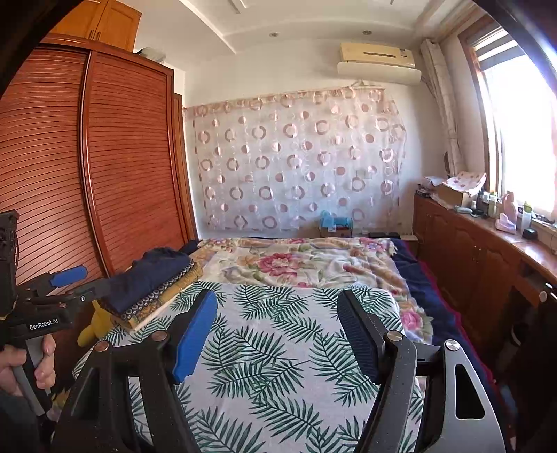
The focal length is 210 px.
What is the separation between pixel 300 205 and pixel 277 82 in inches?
51.50

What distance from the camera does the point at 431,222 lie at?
1.59 meters

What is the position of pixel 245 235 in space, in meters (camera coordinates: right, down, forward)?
(-0.327, -0.055, 2.401)

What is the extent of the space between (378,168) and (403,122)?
58.8cm

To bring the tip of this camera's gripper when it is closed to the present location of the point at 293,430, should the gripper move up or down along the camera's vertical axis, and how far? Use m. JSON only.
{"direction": "down", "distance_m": 0.217}

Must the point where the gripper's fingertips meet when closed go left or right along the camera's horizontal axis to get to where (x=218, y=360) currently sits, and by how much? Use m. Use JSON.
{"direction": "left", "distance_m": 0.104}

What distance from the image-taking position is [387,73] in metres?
1.43

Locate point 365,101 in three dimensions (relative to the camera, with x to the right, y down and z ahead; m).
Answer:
(0.865, -1.352, 1.707)

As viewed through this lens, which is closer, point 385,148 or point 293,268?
point 293,268

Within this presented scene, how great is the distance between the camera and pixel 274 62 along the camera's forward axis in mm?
1733

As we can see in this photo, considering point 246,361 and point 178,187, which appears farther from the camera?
point 178,187

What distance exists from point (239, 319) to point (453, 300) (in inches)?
62.73

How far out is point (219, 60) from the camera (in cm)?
179.2

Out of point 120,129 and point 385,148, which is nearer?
point 120,129

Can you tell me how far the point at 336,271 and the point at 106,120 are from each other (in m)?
1.38

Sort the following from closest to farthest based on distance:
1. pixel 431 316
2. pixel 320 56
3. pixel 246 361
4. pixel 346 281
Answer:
pixel 246 361
pixel 431 316
pixel 346 281
pixel 320 56

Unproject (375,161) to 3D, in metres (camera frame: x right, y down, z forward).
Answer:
(0.953, -0.763, 1.877)

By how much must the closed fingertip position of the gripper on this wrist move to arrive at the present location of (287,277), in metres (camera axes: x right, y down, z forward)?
(0.058, 0.152, 0.990)

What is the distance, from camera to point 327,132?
1897 mm

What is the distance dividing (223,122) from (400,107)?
1.82 meters

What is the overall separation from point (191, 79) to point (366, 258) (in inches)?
100.83

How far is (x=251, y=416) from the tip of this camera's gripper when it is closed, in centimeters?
24.4

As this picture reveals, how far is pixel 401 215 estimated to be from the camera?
1.98 m

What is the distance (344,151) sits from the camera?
1.92 m

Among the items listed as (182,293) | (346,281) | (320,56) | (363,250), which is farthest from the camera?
(320,56)

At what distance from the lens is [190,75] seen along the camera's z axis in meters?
1.90

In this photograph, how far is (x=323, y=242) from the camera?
1.48 meters
